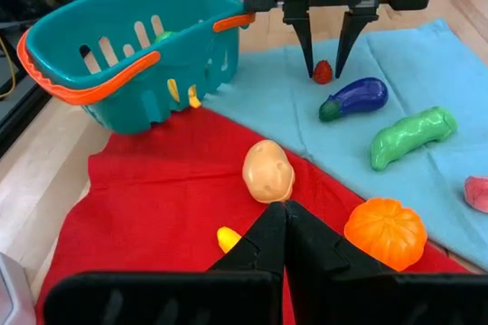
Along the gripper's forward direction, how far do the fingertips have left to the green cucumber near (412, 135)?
approx. 0.149 meters
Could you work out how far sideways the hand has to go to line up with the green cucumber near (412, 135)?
0.124 meters right
